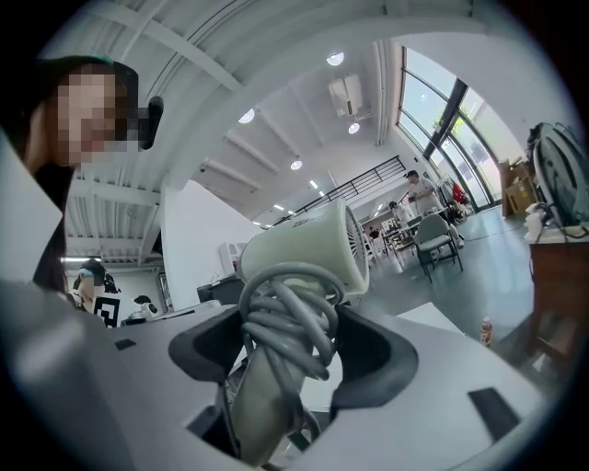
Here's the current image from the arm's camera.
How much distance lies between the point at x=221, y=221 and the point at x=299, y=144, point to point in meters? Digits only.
5.01
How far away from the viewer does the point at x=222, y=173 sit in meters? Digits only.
5.28
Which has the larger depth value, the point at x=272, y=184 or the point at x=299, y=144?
point at x=272, y=184
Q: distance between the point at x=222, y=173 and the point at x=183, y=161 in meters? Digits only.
4.76
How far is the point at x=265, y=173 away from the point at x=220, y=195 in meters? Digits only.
2.53
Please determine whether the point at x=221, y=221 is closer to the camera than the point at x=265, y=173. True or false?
true
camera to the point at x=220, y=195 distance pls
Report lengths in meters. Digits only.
6.36
